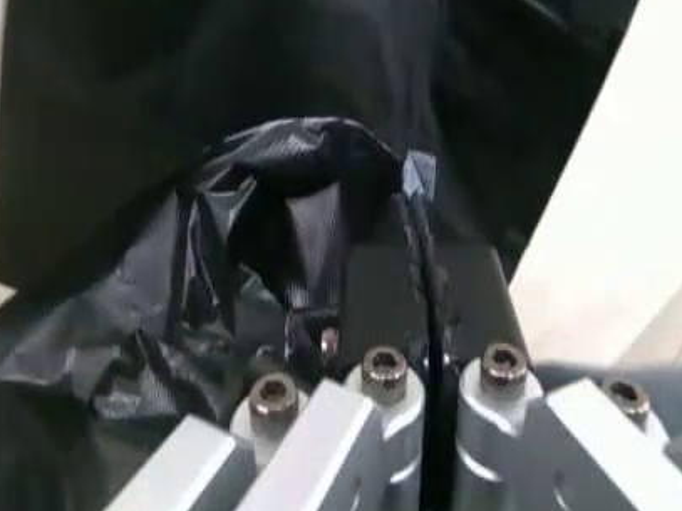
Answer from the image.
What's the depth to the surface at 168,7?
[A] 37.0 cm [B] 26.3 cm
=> [B]
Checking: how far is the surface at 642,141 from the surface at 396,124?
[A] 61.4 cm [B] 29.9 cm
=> [B]
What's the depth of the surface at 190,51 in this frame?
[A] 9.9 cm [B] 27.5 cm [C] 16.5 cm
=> [B]
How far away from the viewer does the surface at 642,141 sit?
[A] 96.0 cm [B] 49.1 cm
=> [B]
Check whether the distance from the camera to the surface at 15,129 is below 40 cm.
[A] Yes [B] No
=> [A]
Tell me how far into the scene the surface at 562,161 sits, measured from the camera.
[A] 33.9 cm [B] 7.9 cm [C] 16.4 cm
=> [A]
